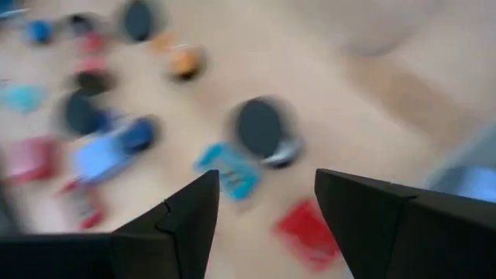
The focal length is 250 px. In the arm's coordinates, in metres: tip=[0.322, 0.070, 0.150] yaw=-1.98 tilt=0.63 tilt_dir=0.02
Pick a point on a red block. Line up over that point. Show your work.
Red block: at (302, 229)
Where the gripper would land: (303, 186)
Offset right in the picture ≈ 0.000 m
Offset up in the picture ≈ -0.039 m
Picture right, in the arm's axes = (cos(yaw), sin(yaw)) = (cos(-1.98), sin(-1.98)) = (-0.398, -0.917)
Picture up, in the arm's axes = (-sin(yaw), cos(yaw)) = (0.917, -0.398)
Move = offset right · picture right + offset up · picture up = 0.000 · (-0.398, -0.917) + (-0.039) · (0.917, -0.398) = (-0.036, 0.016) m
Goal = tip + move = (0.322, 0.070) + (-0.036, 0.016) = (0.286, 0.086) m
Distance to move = √((-0.036)² + 0.016²) = 0.039 m
Lined up to begin with (within 0.02 m)? 0.039 ≥ 0.02, so no
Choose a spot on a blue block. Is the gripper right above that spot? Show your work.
Blue block: at (101, 158)
Where the gripper would land: (303, 186)
Offset right in the picture ≈ -0.237 m
Offset up in the picture ≈ 0.034 m
Picture right, in the arm's axes = (cos(yaw), sin(yaw)) = (cos(-1.98), sin(-1.98)) = (-0.398, -0.917)
Picture up, in the arm's axes = (-sin(yaw), cos(yaw)) = (0.917, -0.398)
Move = offset right · picture right + offset up · picture up = -0.237 · (-0.398, -0.917) + 0.034 · (0.917, -0.398) = (0.126, 0.204) m
Goal = tip + move = (0.322, 0.070) + (0.126, 0.204) = (0.448, 0.274) m
Distance to move = √(0.126² + 0.204²) = 0.240 m
Lined up (within 0.02 m)? 0.240 ≥ 0.02, so no
